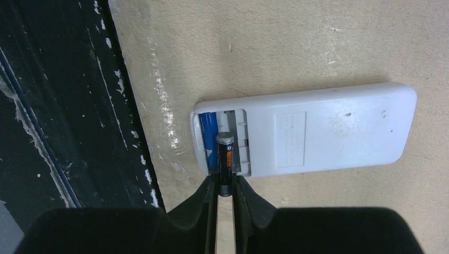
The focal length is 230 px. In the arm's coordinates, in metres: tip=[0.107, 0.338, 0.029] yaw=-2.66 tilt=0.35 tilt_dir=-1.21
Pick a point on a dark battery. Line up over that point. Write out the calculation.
Dark battery: at (225, 137)
Going straight down, the gripper lands at: (224, 156)
Gap right in the image ~ -0.001 m
Gap up in the image ~ 0.026 m
Image right, in the arm's axes = (cos(yaw), sin(yaw)) = (cos(-2.66), sin(-2.66)) = (-0.886, -0.463)
Image up, in the arm's axes = (-sin(yaw), cos(yaw)) = (0.463, -0.886)
Move = gap right * image right + gap up * image up = -0.001 * (-0.886, -0.463) + 0.026 * (0.463, -0.886) = (0.013, -0.023) m
Goal = tip + move = (0.107, 0.338) + (0.013, -0.023) = (0.120, 0.315) m
Length of the move = sqrt(0.013**2 + (-0.023)**2) = 0.026 m
Already lined up (within 0.02 m)? 0.026 >= 0.02, so no
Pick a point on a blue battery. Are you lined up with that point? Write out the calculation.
Blue battery: at (208, 117)
Going straight down, the gripper lands at: (224, 156)
Gap right in the image ~ -0.011 m
Gap up in the image ~ 0.036 m
Image right, in the arm's axes = (cos(yaw), sin(yaw)) = (cos(-2.66), sin(-2.66)) = (-0.886, -0.463)
Image up, in the arm's axes = (-sin(yaw), cos(yaw)) = (0.463, -0.886)
Move = gap right * image right + gap up * image up = -0.011 * (-0.886, -0.463) + 0.036 * (0.463, -0.886) = (0.026, -0.027) m
Goal = tip + move = (0.107, 0.338) + (0.026, -0.027) = (0.133, 0.311) m
Length of the move = sqrt(0.026**2 + (-0.027)**2) = 0.037 m
Lined up (within 0.02 m)? 0.037 >= 0.02, so no
